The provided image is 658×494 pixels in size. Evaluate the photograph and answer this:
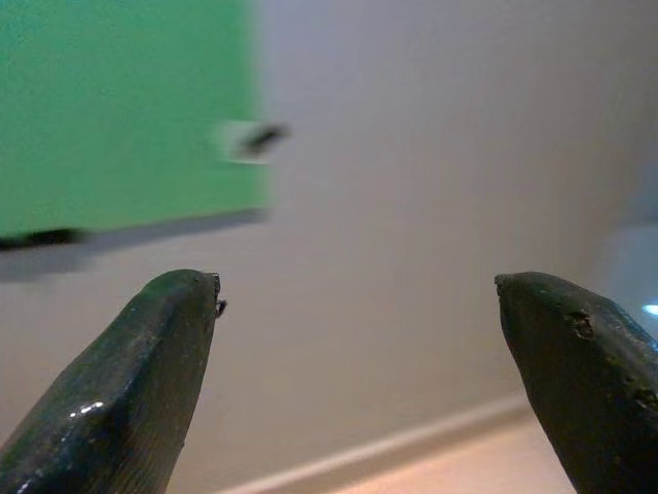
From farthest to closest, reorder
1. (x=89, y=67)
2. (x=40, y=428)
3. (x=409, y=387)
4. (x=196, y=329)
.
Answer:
1. (x=409, y=387)
2. (x=89, y=67)
3. (x=196, y=329)
4. (x=40, y=428)

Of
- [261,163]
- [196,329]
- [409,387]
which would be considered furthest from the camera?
[409,387]

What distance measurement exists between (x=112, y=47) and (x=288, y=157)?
18.9cm

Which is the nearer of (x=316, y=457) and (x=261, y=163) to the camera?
(x=261, y=163)

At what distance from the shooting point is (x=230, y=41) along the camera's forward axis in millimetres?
383

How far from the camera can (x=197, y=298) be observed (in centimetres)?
8.4

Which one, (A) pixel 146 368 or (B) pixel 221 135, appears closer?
(A) pixel 146 368

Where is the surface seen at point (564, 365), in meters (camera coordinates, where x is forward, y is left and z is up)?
(0.073, -0.041, -0.022)

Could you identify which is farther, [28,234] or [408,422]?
[408,422]

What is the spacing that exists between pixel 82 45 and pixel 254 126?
159mm

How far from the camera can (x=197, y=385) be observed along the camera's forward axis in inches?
3.50

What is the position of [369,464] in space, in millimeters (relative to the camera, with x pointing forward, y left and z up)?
(828, -81, -444)

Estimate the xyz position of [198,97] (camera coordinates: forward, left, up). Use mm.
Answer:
(396, 124, 138)

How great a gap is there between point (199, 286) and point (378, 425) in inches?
31.33

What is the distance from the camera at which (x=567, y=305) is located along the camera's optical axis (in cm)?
7.4

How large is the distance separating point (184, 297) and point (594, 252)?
2.906 feet

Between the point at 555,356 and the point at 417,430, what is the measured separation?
85.7 centimetres

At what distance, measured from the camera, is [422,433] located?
0.845 m

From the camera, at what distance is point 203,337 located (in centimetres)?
8.9

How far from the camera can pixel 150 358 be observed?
0.207 ft

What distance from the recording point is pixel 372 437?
0.806m

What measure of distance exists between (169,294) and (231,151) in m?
0.377

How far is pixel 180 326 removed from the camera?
7.4 cm
